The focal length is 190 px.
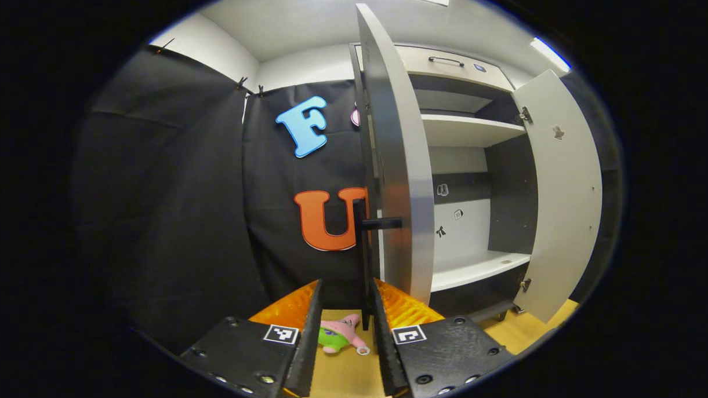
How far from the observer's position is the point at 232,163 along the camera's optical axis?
63.2cm

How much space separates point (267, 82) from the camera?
36.64 inches

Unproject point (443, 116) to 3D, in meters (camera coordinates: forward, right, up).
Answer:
(0.334, 0.197, 0.204)

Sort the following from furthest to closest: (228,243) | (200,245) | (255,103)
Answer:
(255,103), (228,243), (200,245)

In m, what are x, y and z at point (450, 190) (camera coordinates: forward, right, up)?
(0.596, 0.344, 0.034)

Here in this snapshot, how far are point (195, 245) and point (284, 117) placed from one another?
70.4 cm

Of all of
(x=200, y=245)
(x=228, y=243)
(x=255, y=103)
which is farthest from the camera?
(x=255, y=103)

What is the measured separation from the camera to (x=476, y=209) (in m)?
0.59

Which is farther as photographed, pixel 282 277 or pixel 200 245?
pixel 282 277

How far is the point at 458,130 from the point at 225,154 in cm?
80.4

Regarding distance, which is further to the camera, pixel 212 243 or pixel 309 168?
pixel 309 168

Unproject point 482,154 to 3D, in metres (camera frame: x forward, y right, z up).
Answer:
(0.582, 0.502, 0.200)

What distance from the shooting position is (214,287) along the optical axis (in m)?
0.44

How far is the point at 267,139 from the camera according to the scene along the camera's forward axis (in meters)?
0.73

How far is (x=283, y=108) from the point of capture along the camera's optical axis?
0.74 meters

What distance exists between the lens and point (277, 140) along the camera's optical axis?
73.3 centimetres

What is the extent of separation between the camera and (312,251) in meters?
0.74

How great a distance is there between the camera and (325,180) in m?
0.75

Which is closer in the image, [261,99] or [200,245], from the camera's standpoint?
[200,245]

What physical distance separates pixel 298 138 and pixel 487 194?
0.82 meters

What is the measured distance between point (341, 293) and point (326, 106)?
97.6 centimetres

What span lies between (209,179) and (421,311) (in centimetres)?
71.9

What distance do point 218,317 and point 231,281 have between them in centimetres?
19.0
